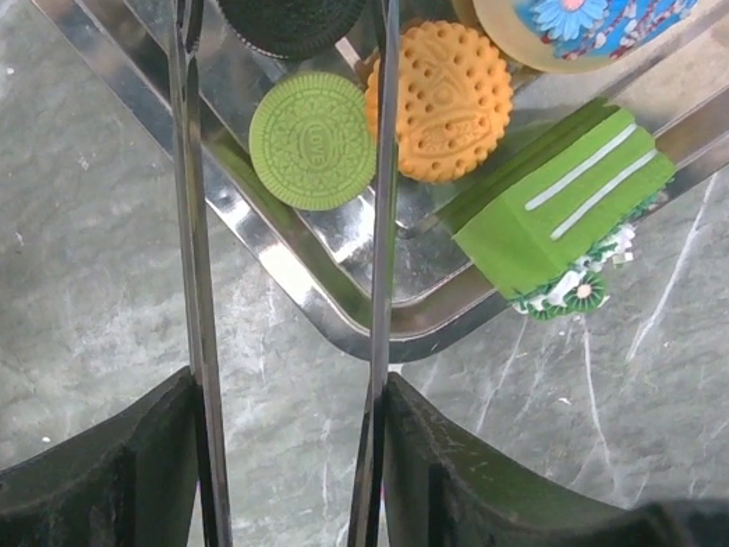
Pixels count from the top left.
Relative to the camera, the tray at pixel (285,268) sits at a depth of 218 mm.
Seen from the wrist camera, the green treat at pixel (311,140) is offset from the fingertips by 4 mm to the right.
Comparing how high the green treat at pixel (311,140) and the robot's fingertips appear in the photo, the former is higher.
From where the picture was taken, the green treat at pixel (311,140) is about 196 mm away.
